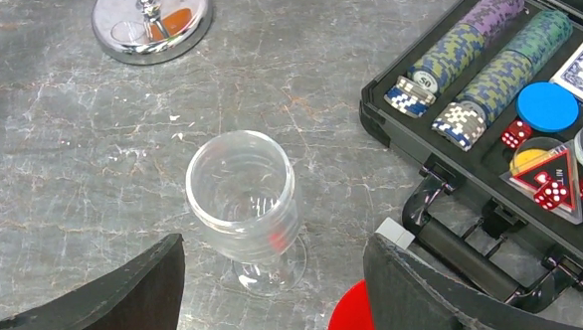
What distance is there between the surface at (332, 328) and the surface at (463, 213)?
(A) 9.4 inches
(B) 4.9 inches
(C) 18.1 inches
(D) 2.6 inches
A
Let me check the distance from the surface at (111, 18) to the surface at (208, 11).
(A) 9.8 inches
(B) 4.5 inches
B
I wonder if the surface at (180, 249) is further away from the camera than the surface at (360, 64).
(A) Yes
(B) No
B
Where along the depth axis is the surface at (208, 11), counting from the camera?
(A) 20.6 inches
(B) 43.9 inches
A
The surface at (360, 64) from the surface at (180, 249), distance?
(A) 15.5 inches
(B) 3.8 inches
(C) 7.7 inches
(D) 31.2 inches
A
Which of the surface at (463, 213) and the surface at (332, 328) is at the greater distance from the camera?
(A) the surface at (332, 328)
(B) the surface at (463, 213)
B
